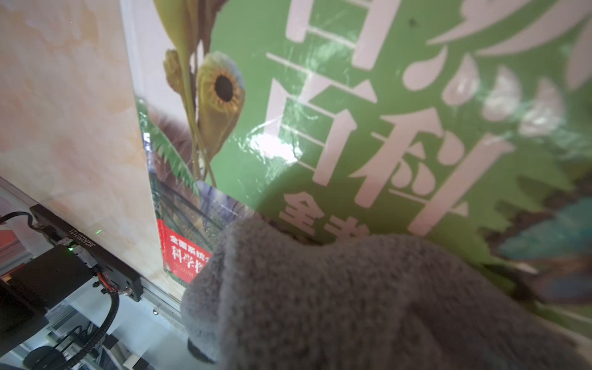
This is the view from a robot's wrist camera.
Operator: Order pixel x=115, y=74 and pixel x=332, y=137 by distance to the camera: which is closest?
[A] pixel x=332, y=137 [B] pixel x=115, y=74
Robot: [A] pixel x=332, y=137
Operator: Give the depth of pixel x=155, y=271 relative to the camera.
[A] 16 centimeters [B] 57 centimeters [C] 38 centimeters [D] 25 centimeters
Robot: [D] 25 centimeters
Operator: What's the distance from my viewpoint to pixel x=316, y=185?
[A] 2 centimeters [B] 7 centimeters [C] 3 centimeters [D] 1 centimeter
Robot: [B] 7 centimeters
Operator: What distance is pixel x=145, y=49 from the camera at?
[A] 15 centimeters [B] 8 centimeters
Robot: [B] 8 centimeters
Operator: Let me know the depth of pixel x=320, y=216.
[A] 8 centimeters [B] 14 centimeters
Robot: [A] 8 centimeters
